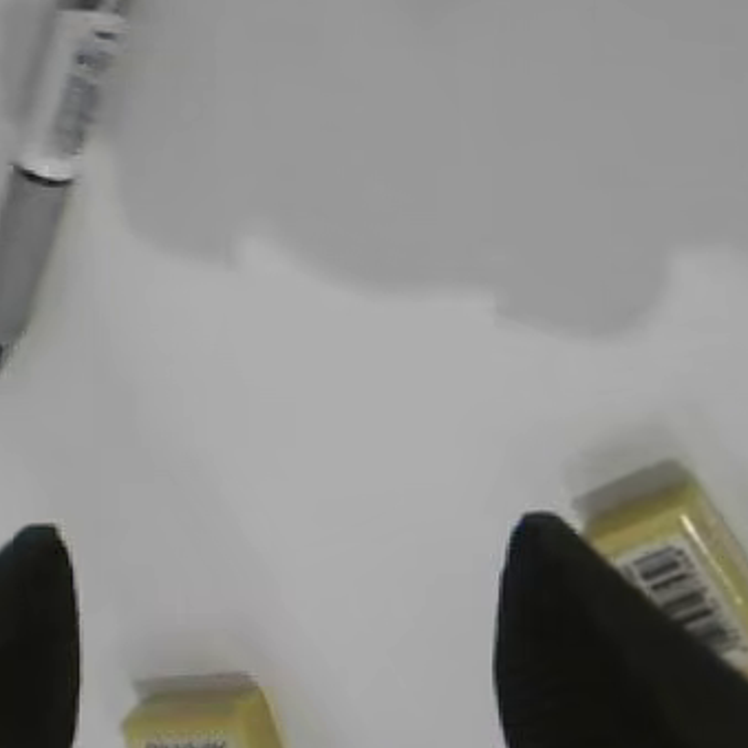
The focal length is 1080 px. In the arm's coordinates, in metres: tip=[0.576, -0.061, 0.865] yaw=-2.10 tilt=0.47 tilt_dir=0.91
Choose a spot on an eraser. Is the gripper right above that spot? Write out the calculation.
Eraser: at (204, 740)
Spot straight below the gripper: (494, 361)
Offset right in the picture ≈ -0.052 m
Offset up in the picture ≈ -0.089 m
Picture right, in the arm's axes = (cos(yaw), sin(yaw)) = (cos(-2.10), sin(-2.10)) = (-0.505, -0.863)
Picture up, in the arm's axes = (-sin(yaw), cos(yaw)) = (0.863, -0.505)
Move = offset right × picture right + offset up × picture up = -0.052 × (-0.505, -0.863) + (-0.089) × (0.863, -0.505) = (-0.051, 0.090) m
New position = tip + move = (0.576, -0.061) + (-0.051, 0.090) = (0.525, 0.029) m
Distance to move = √((-0.051)² + 0.090²) = 0.103 m
Lined up (within 0.02 m)? 0.103 ≥ 0.02, so no
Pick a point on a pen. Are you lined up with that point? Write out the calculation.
Pen: at (49, 173)
Spot straight below the gripper: (494, 361)
Offset right in the picture ≈ -0.091 m
Offset up in the picture ≈ 0.027 m
Picture right, in the arm's axes = (cos(yaw), sin(yaw)) = (cos(-2.10), sin(-2.10)) = (-0.505, -0.863)
Picture up, in the arm's axes = (-sin(yaw), cos(yaw)) = (0.863, -0.505)
Move = offset right × picture right + offset up × picture up = -0.091 × (-0.505, -0.863) + 0.027 × (0.863, -0.505) = (0.069, 0.065) m
New position = tip + move = (0.576, -0.061) + (0.069, 0.065) = (0.645, 0.004) m
Distance to move = √(0.069² + 0.065²) = 0.095 m
Lined up (within 0.02 m)? 0.095 ≥ 0.02, so no
